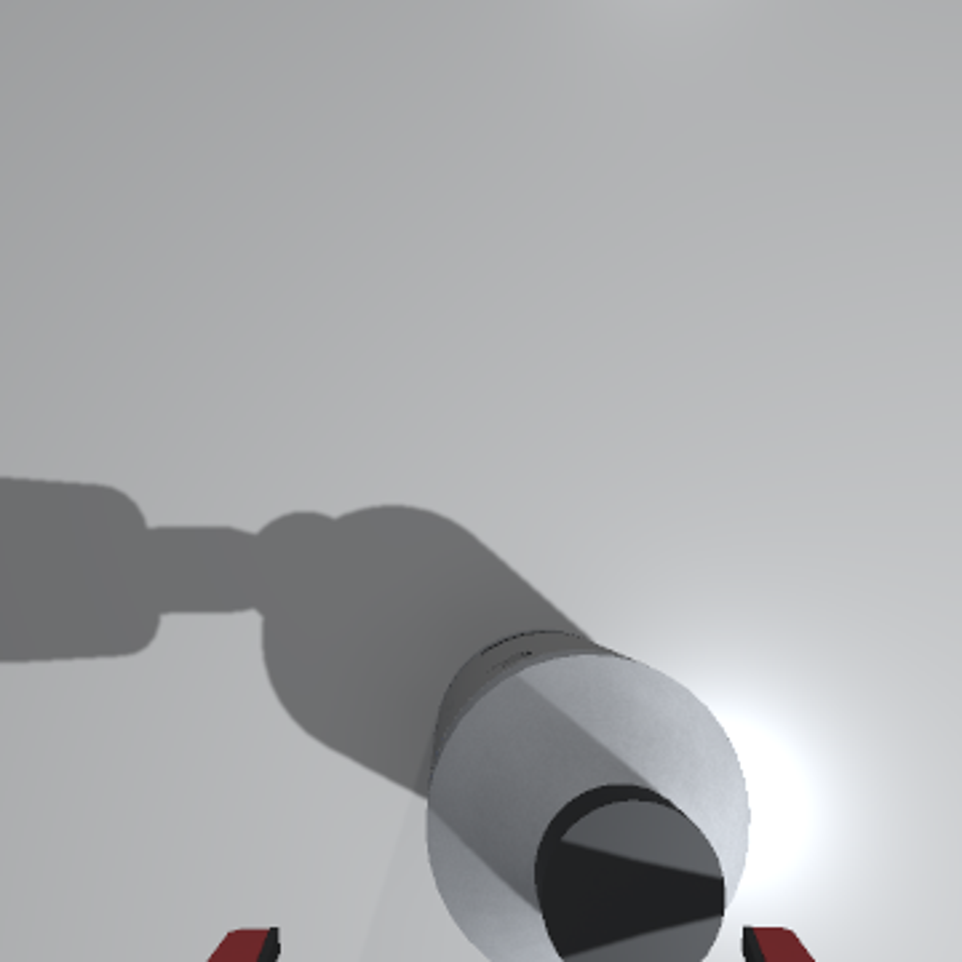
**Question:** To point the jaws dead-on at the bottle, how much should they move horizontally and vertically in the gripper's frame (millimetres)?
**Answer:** Approximately 15 mm right and 9 mm up.

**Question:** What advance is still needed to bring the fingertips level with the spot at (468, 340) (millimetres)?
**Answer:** 199 mm or so.

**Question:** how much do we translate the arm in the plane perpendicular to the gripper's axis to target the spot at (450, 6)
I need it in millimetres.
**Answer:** Shift it 22 mm left and 191 mm up.

